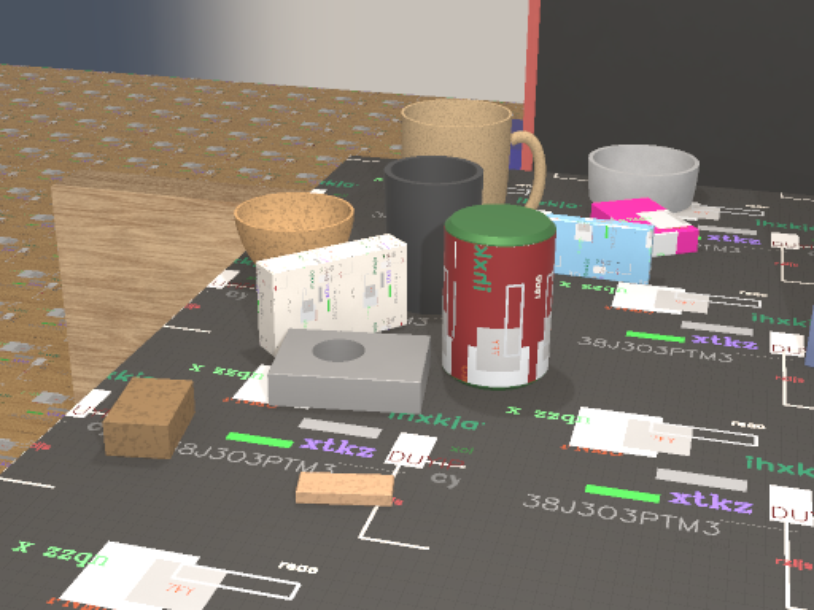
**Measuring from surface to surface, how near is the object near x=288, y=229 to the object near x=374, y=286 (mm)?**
65 mm.

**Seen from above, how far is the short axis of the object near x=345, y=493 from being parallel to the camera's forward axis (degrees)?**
3 degrees.

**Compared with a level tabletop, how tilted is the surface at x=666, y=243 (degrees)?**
90 degrees.

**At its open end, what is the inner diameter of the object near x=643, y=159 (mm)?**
97 mm.

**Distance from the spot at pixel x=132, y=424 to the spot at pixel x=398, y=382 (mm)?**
169 mm.

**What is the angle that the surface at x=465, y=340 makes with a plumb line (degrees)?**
0 degrees.

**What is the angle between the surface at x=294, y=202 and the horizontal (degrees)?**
81 degrees.

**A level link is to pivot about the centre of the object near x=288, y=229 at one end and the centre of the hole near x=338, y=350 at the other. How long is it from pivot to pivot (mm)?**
205 mm.

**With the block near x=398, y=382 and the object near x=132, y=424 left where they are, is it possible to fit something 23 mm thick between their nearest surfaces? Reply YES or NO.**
YES.

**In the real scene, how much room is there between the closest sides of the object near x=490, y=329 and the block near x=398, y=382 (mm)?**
8 mm.

